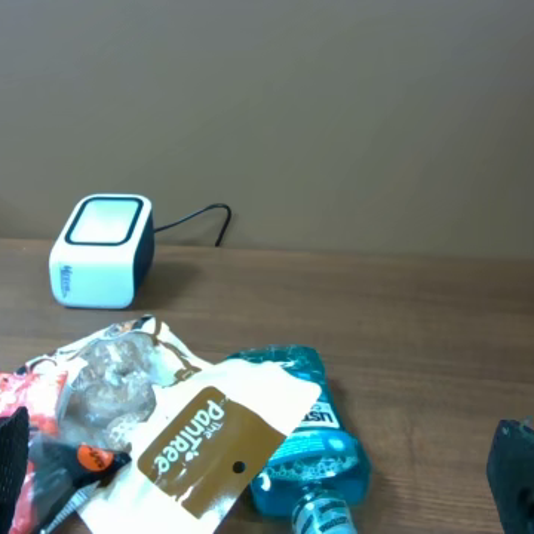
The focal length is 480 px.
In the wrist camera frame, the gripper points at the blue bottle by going down.
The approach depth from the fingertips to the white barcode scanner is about 14.7 in.
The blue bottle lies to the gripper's right.
